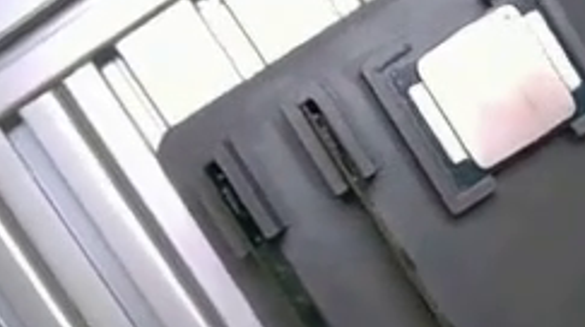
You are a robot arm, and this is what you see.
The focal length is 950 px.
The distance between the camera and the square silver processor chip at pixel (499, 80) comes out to three hundred two millimetres.
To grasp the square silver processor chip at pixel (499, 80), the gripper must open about fifty millimetres.
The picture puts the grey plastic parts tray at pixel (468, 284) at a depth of three hundred eighteen millimetres.
